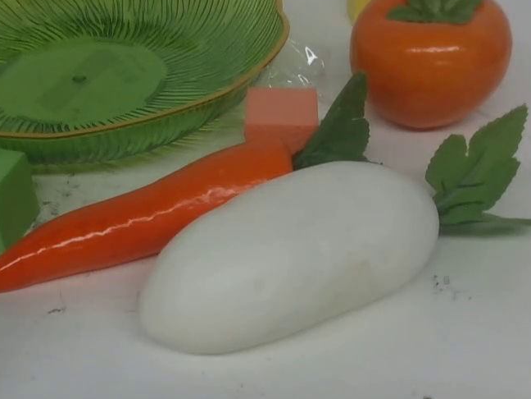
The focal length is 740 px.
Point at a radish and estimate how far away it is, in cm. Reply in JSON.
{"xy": [315, 243], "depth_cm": 27.8}
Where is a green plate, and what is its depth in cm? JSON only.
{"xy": [64, 66], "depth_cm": 47.0}
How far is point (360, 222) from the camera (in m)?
0.285
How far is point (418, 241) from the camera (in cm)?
29.5
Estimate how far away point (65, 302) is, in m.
0.317
